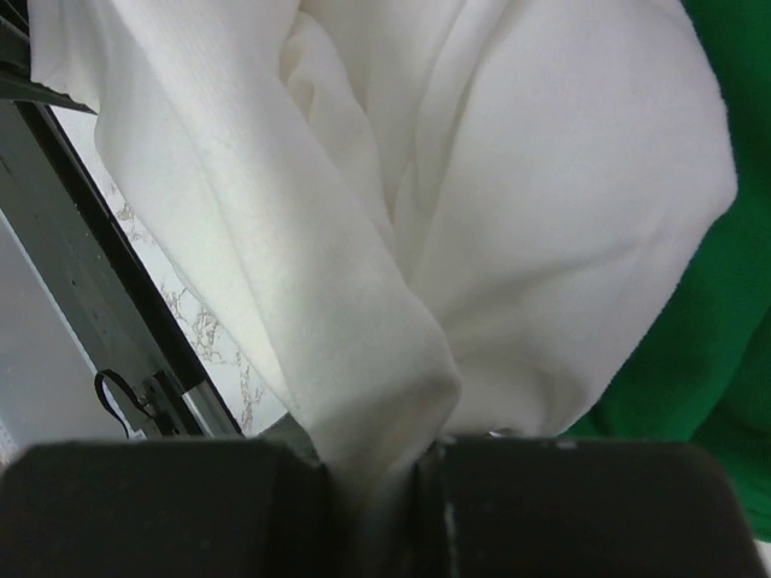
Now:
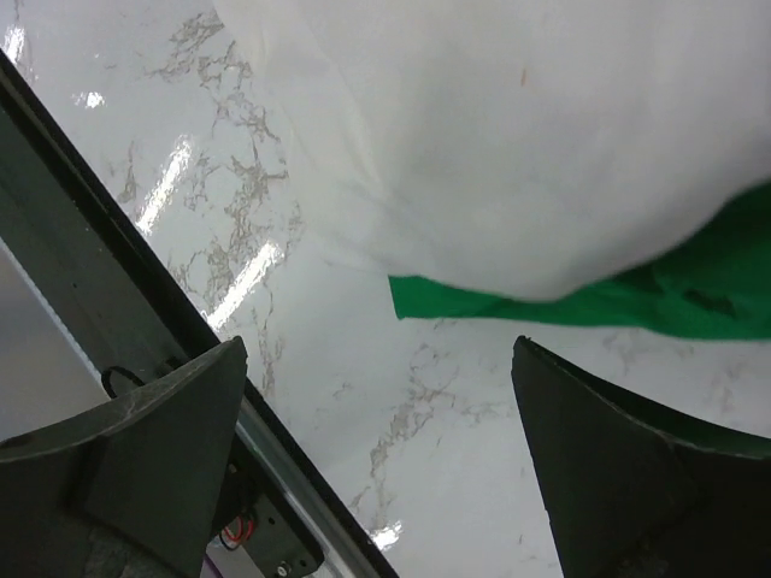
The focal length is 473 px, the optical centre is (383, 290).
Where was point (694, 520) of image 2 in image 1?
on the gripper
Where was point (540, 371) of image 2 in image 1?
on the gripper
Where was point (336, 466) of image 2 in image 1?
hidden
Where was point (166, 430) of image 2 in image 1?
on the gripper
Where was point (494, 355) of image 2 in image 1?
hidden
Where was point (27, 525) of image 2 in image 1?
on the gripper
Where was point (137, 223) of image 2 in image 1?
[134, 242]
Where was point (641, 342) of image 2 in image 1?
hidden
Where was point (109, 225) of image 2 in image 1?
[108, 233]
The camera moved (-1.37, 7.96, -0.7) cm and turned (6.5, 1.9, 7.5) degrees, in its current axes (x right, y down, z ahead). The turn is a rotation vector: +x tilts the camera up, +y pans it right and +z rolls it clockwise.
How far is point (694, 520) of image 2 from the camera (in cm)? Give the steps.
In image 1: it moves with the camera, so can't triangulate
Estimated depth ≈ 6.3 cm
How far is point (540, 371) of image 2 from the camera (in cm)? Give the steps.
In image 1: it moves with the camera, so can't triangulate
Estimated depth ≈ 12.5 cm
